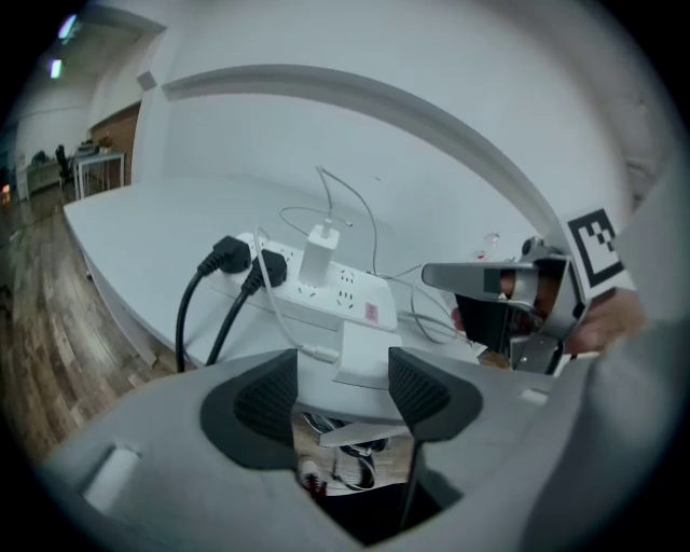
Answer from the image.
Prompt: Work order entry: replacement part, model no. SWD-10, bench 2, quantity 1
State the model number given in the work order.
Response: SWD-10

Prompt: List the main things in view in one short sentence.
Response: There is a white table with a power strip, black plugs, white chargers and cables, along with gripper jaws, a second gripper device and a printed marker.

Prompt: Is the flat white block near x=360, y=349 out past 9 inches from the camera? Return a boolean.
Response: False

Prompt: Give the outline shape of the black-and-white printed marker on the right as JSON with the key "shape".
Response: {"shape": "square"}

Prompt: Give me the range from the camera to the power strip near x=347, y=288.
Response: 7.7 inches

Prompt: I'd like to know the distance between the flat white block near x=360, y=349 and the charger near x=321, y=249.
Response: 4.1 inches

Prompt: When you look at this photo, can you tell me which of the two, the charger near x=321, y=249 or pixel x=315, y=408, is positioned farther away from the camera that took it?
Response: The charger near x=321, y=249

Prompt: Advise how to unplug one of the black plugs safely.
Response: Grip the plug by its body and pull it straight out rather than tugging on the cord.

